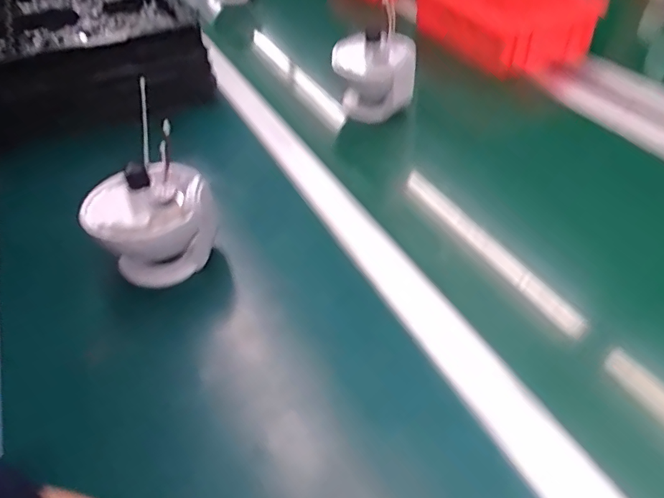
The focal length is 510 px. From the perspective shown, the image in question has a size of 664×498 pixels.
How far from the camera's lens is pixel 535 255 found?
110.2 cm

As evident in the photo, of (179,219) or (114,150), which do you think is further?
(114,150)

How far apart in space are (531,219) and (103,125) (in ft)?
2.721

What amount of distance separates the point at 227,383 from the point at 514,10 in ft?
2.986

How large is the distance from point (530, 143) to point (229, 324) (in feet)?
2.376

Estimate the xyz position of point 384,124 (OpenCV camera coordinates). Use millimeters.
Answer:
(80, -190, 779)

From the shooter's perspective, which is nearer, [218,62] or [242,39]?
[218,62]

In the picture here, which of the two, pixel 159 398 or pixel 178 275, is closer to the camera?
pixel 159 398

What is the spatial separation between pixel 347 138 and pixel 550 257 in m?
0.565

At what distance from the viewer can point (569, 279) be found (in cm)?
110.6

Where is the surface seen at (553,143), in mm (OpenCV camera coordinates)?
(417, -198, 962)

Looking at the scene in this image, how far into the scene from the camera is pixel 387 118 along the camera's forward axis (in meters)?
0.753

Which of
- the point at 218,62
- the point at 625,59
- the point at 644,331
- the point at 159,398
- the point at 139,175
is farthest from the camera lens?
the point at 625,59

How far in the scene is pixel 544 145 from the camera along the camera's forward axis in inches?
37.97

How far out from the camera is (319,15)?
51.78 inches

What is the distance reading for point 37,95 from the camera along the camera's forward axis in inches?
25.29

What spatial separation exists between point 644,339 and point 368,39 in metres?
0.844

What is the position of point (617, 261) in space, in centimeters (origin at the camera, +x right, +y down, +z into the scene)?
(59.9, 2.6, 106.9)

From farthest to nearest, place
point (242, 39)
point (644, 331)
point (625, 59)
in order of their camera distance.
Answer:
point (625, 59) → point (242, 39) → point (644, 331)

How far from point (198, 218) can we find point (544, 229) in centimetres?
82.5

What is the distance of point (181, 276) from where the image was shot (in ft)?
1.748

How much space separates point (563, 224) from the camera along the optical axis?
1066mm

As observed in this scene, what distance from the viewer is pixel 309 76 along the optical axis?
57.34 inches
